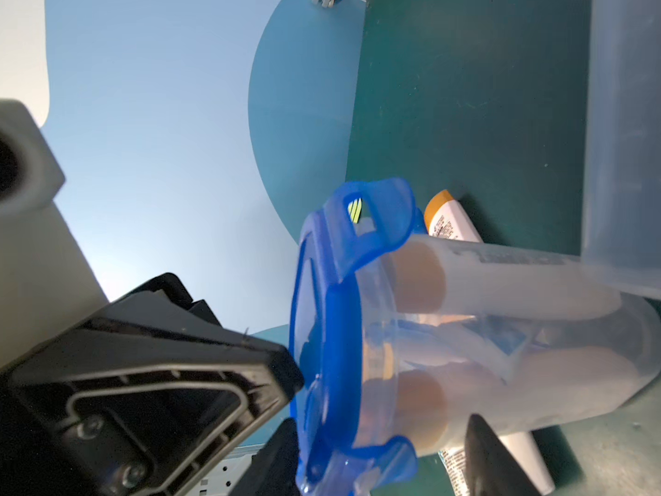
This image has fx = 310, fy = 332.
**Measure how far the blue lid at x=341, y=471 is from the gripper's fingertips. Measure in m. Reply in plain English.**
From the fingertips, the distance to the blue lid at x=341, y=471 comes to 0.017 metres.

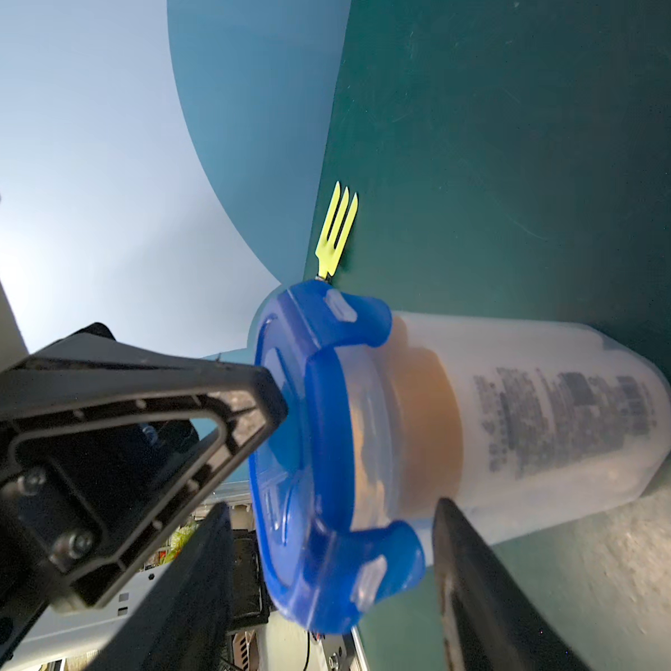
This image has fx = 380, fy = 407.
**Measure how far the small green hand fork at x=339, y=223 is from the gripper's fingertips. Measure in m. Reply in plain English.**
From the fingertips, the distance to the small green hand fork at x=339, y=223 comes to 0.382 metres.

